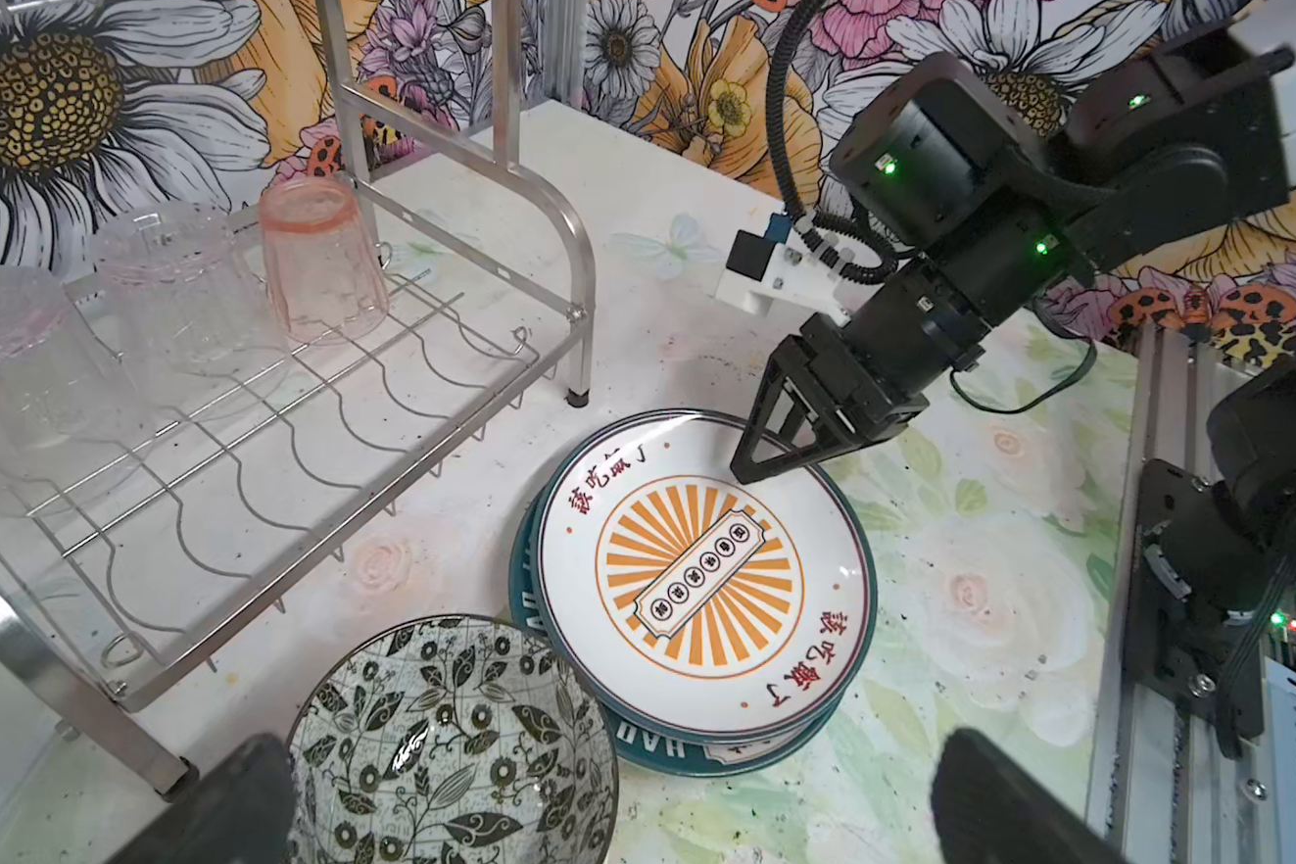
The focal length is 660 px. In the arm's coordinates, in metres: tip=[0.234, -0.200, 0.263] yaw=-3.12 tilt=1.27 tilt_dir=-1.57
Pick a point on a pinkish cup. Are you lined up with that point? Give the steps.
Pinkish cup: pixel (320, 259)
Where the gripper would land if it went straight down: below the image
Gap right in the image: about -0.164 m
Gap up in the image: about 0.313 m
Image right, in the arm's axes = (cos(yaw), sin(yaw)) = (cos(-3.12), sin(-3.12)) = (-1.000, -0.022)
Image up, in the arm's axes = (-sin(yaw), cos(yaw)) = (0.022, -1.000)
Move = gap right * image right + gap up * image up = -0.164 * (-1.000, -0.022) + 0.313 * (0.022, -1.000) = (0.171, -0.309) m
New position = tip + move = (0.234, -0.200) + (0.171, -0.309) = (0.405, -0.509) m
Length of the move = sqrt(0.171^2 + (-0.309)^2) = 0.353 m
Lined up (within 0.02 m)? 0.353 >= 0.02, so no
